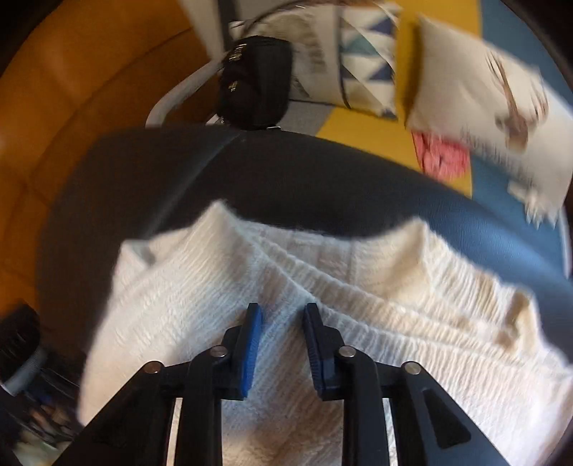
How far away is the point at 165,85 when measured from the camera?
769 millimetres

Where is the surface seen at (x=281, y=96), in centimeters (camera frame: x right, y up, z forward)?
(-0.1, 37.1, 43.9)

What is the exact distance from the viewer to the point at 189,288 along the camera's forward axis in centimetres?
12.5

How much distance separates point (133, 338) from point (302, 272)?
12.0 centimetres

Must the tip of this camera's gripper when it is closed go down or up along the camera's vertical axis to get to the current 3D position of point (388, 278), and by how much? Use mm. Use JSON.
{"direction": "up", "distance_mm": 21}

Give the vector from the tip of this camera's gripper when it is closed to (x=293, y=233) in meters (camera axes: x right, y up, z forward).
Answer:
(0.006, 0.047, 0.011)

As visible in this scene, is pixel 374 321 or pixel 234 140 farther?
pixel 234 140

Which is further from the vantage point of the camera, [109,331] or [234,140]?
[234,140]

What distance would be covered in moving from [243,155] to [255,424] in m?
0.236

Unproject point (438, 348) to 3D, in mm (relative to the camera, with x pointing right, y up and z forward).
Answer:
(86, -53, 89)

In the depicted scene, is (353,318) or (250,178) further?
(250,178)

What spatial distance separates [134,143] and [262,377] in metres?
0.499

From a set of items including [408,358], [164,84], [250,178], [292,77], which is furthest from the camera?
[164,84]

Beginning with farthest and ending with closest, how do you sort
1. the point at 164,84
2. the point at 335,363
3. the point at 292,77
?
the point at 164,84 → the point at 292,77 → the point at 335,363

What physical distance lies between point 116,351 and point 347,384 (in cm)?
15.0

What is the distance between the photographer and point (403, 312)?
103mm

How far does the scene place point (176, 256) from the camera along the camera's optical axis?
138 millimetres

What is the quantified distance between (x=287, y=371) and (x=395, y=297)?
2.70 inches

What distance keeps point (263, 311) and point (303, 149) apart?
6.39 inches

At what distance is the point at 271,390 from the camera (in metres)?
0.092

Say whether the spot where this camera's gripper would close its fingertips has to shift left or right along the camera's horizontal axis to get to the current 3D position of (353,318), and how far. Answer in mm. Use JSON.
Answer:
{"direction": "right", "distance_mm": 36}

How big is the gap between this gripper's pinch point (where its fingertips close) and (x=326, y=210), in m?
0.086

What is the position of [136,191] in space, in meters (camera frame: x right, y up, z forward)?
(-0.213, 0.086, 0.264)

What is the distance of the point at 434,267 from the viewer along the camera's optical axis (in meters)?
0.112

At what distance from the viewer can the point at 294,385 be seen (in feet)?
0.303

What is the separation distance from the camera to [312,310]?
0.099m

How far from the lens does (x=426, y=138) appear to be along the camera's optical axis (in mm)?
376
